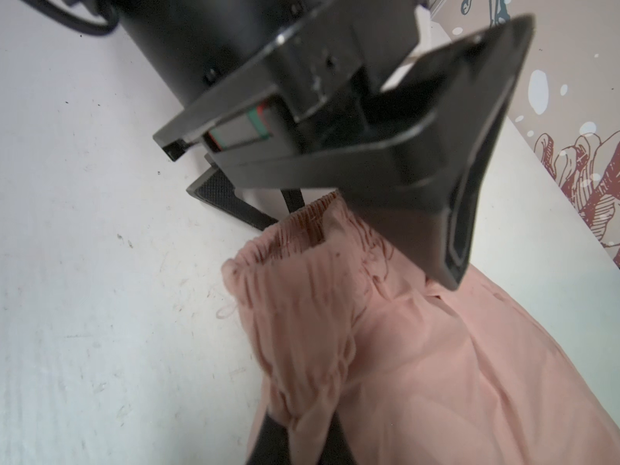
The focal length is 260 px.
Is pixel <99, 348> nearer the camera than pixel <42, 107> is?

yes

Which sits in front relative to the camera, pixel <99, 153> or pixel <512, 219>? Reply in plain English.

When pixel <99, 153> and pixel <512, 219> are compared by distance to the camera, the closer is pixel <99, 153>.

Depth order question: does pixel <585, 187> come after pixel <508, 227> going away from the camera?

yes

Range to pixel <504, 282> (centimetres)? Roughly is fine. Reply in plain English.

The z-distance from the camera to pixel <504, 282> is 27 cm.

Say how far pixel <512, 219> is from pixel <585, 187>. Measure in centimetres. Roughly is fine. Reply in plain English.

Measured point to point, pixel <512, 219> and pixel <585, 187> are 22 cm apart.

